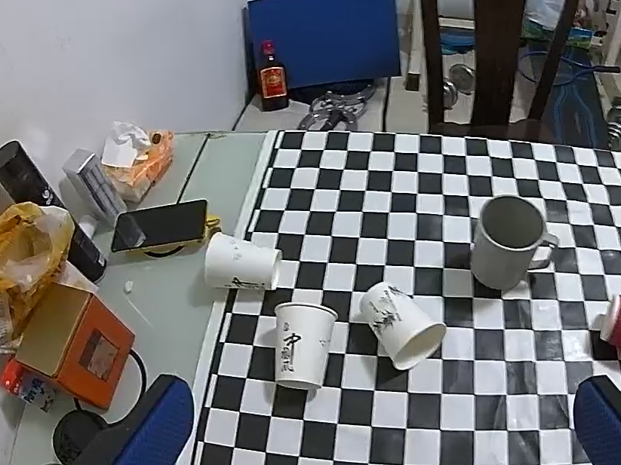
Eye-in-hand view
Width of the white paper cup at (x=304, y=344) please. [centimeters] 7.7
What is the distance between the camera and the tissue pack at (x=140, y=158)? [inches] 32.4
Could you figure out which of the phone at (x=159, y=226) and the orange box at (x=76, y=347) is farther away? phone
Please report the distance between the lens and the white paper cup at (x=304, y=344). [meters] 0.651
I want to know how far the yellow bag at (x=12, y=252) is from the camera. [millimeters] 525
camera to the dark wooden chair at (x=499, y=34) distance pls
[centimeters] 122.4
